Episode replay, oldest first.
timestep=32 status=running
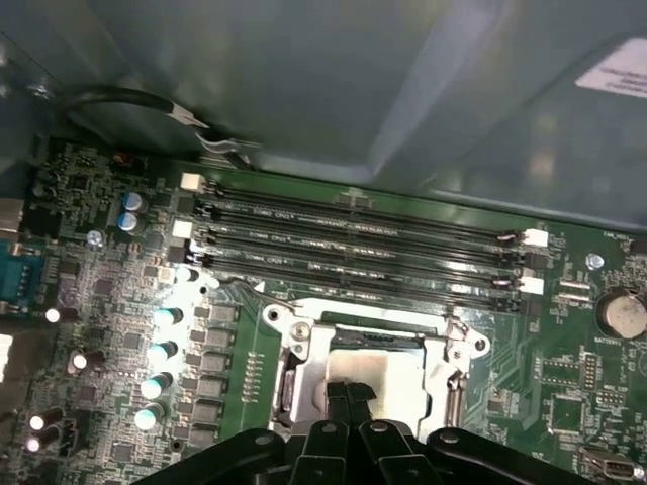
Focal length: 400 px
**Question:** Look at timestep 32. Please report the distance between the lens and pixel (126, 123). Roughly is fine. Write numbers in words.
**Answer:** six inches

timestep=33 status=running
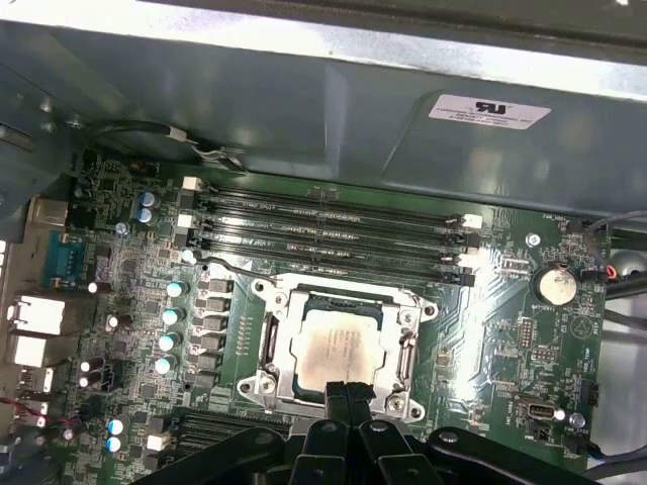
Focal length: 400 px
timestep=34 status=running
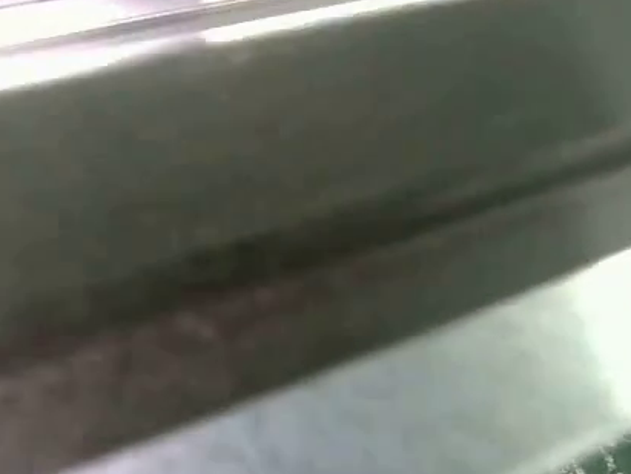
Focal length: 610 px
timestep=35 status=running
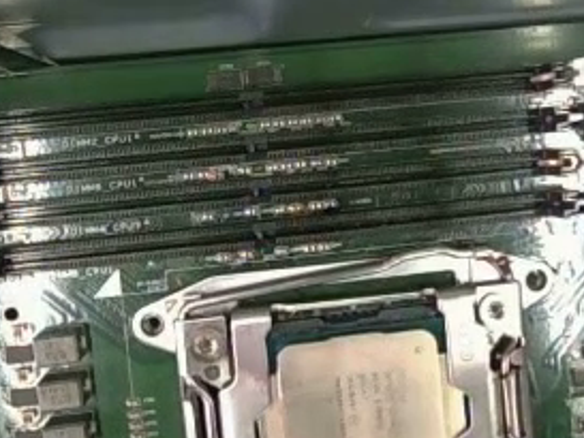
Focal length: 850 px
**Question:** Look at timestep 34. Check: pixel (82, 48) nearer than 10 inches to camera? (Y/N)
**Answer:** Y

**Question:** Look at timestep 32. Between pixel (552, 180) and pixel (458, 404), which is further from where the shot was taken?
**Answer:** pixel (458, 404)

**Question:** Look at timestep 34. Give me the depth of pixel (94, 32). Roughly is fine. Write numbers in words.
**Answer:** eight inches

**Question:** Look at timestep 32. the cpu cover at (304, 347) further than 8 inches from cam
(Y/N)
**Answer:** N

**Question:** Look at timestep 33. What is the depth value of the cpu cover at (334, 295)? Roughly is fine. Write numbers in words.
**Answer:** nine inches

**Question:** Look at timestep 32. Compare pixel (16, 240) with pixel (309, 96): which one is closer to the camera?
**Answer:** pixel (309, 96)

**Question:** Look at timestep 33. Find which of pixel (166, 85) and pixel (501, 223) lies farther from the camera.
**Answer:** pixel (501, 223)

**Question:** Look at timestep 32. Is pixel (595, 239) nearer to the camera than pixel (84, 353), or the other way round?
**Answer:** pixel (84, 353)

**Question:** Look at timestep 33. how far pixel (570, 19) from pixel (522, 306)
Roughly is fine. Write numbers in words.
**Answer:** seven inches

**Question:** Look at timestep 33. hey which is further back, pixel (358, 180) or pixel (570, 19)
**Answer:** pixel (358, 180)

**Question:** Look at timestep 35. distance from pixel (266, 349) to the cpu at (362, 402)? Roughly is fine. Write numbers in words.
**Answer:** one inch

